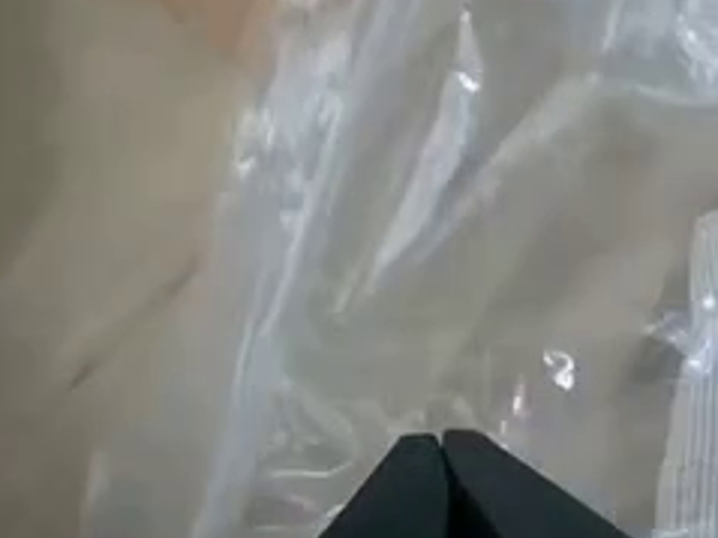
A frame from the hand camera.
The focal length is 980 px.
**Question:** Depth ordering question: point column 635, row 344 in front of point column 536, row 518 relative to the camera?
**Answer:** no

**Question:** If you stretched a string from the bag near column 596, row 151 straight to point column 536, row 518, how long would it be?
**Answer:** Roughly 9.4 cm in a straight line.

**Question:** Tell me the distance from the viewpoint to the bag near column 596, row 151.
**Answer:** Depth: 16.1 cm.

